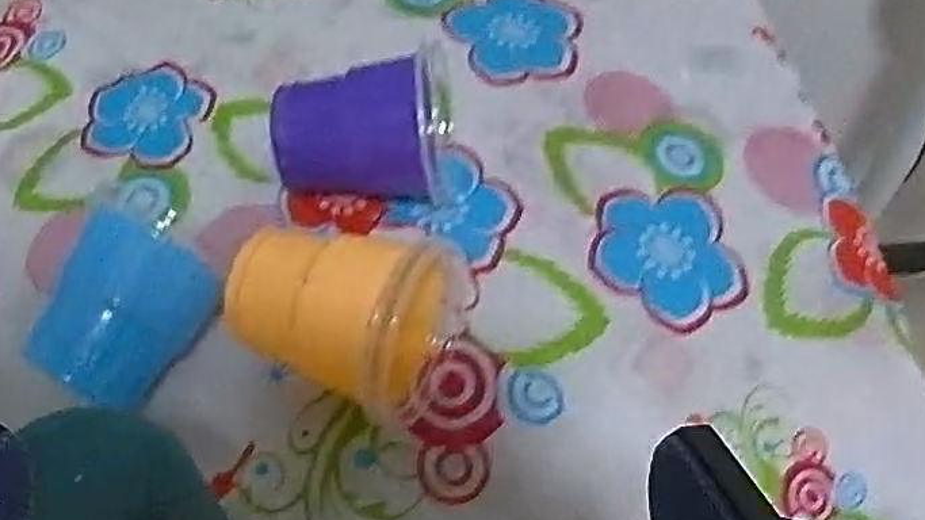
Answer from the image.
Prompt: Actual length of the orange cup located at x=340, y=313, please. (in centimetres) A rough figure will do. Just the number.
Response: 9

Prompt: Quick one: is the blue cup located at x=117, y=306 under 20 cm wide?
Response: yes

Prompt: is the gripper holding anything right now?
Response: no, it doesn't look like it's holding anything.

Prompt: Which is further off, the orange cup located at x=340, y=313 or the flowered counter located at x=669, y=94?
Response: flowered counter

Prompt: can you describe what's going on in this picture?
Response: three cups, one purple, one orange and one light blue, are lying on their sides on a white cloth with a bright flower pattern. there's a dark teal rounded shape at the bottom left and a black piece poking in at the bottom right.

Prompt: Quick check: the orange cup located at x=340, y=313 wider than 3 cm?
Response: yes

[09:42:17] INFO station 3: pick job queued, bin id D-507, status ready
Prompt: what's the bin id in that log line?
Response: bin D-507

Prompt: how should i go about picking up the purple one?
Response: grip it gently around the sides so the thin clear plastic doesn't get crushed.

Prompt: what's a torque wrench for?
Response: it tightens bolts to a set torque so they're not too loose or too tight.

